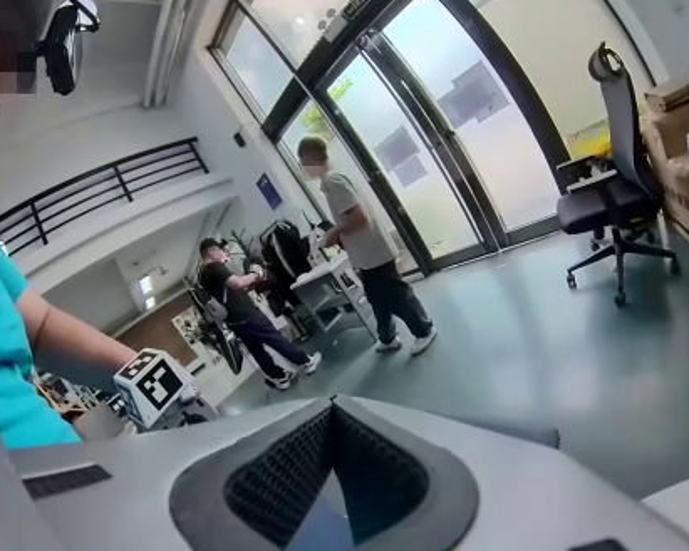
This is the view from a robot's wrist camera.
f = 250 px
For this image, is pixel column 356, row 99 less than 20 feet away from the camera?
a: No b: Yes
b
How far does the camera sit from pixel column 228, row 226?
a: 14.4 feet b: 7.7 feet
a
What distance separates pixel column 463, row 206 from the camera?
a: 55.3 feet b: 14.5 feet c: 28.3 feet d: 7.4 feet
d
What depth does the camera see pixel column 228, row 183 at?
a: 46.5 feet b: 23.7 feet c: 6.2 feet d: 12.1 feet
d
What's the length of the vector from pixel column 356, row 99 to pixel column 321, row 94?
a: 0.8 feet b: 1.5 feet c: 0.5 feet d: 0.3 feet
b
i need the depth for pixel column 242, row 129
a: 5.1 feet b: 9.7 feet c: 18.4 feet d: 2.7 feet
b
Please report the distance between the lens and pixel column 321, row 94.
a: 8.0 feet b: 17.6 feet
a
